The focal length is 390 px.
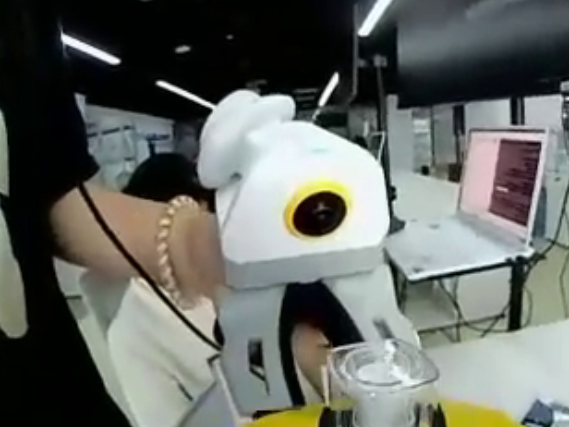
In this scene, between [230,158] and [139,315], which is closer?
[230,158]

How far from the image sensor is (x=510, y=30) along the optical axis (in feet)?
1.842

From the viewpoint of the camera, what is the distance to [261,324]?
6.71 inches

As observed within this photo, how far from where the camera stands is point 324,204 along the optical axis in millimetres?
156

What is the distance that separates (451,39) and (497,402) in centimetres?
72.9

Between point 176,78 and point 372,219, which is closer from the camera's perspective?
point 372,219

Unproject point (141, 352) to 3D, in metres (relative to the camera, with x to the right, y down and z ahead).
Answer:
(-0.287, 0.254, 0.686)

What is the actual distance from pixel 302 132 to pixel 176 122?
6.249 m

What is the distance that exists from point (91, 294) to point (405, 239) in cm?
69.8

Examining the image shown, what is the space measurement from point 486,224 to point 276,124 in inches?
30.24

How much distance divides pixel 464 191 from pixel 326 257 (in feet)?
2.870

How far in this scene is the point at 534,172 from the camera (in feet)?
2.059

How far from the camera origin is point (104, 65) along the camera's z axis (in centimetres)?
468.7

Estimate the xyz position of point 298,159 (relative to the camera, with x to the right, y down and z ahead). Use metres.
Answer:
(0.005, -0.021, 0.153)

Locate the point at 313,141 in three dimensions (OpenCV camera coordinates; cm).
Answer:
(1.1, -3.0, 16.4)

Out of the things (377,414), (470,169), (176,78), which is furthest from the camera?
(176,78)

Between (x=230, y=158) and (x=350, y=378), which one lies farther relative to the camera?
(x=230, y=158)

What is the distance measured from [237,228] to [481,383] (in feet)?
1.655

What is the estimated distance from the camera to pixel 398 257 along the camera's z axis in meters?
0.745

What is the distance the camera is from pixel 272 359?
0.159m

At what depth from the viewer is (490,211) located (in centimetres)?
78.1

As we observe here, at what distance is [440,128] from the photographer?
4.542m

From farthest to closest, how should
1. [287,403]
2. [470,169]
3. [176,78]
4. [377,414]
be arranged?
[176,78] → [470,169] → [287,403] → [377,414]
